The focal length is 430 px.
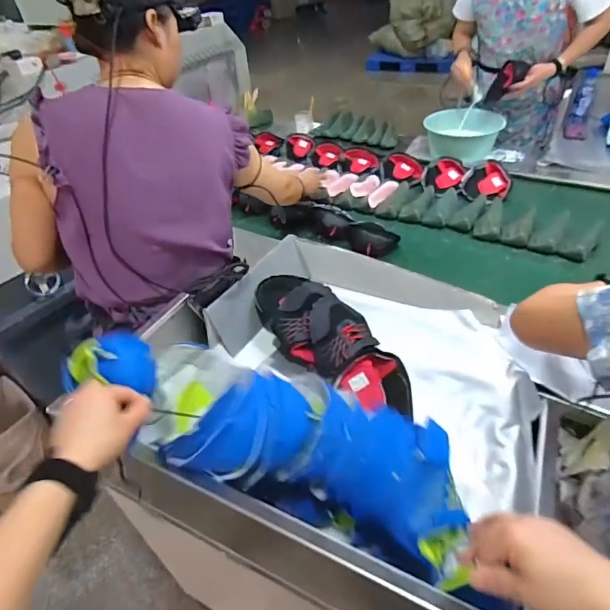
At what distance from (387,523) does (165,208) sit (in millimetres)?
681

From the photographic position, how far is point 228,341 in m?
0.970

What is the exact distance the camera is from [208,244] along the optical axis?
0.937 meters

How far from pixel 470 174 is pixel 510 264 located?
19.53 inches

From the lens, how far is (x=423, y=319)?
3.450 ft

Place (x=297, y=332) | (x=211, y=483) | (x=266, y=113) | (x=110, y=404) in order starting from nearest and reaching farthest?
1. (x=110, y=404)
2. (x=211, y=483)
3. (x=297, y=332)
4. (x=266, y=113)

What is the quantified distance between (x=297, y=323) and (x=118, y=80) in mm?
583

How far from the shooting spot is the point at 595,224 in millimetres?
1291

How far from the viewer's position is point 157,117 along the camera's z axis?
0.789m

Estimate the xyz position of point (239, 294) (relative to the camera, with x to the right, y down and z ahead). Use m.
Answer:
(-0.153, -0.025, 0.995)

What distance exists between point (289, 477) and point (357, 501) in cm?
9.6

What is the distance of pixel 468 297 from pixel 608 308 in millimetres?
502

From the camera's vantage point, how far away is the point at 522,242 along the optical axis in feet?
4.266

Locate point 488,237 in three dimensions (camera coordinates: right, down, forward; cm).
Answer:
(57.3, -21.1, 133.5)

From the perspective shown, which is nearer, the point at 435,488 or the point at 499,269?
the point at 435,488

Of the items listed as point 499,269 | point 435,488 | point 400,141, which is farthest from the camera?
point 400,141

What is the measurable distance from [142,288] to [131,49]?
1.486 feet

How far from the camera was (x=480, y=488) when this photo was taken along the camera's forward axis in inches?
27.19

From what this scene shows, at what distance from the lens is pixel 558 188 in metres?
1.565

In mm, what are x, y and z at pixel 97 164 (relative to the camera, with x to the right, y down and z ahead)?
(-373, -252, 768)

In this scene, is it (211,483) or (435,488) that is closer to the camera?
(435,488)

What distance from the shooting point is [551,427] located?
22.64 inches
